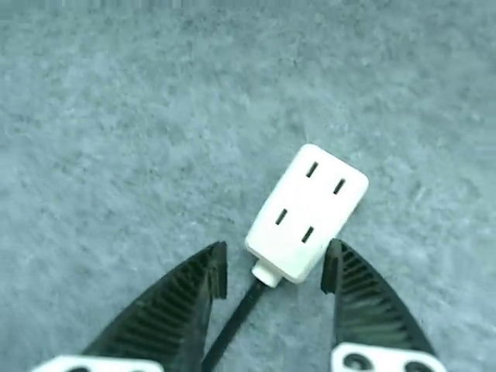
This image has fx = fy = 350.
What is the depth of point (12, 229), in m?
0.172
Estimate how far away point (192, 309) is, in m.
0.094
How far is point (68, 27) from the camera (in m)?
0.196
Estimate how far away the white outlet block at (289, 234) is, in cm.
13.6
